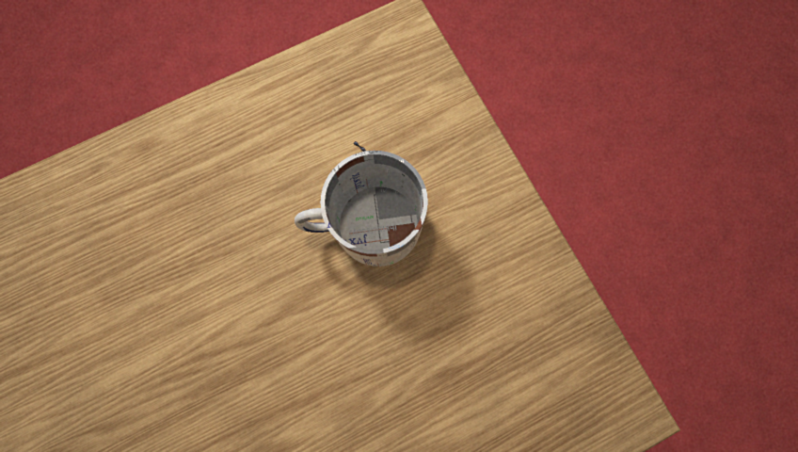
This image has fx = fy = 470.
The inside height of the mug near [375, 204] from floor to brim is 9 centimeters.
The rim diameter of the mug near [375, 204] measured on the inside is 9 centimeters.
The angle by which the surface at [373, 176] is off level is 89 degrees.
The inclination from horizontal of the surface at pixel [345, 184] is 89 degrees.
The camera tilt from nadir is 12 degrees.
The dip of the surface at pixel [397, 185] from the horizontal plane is 88 degrees.
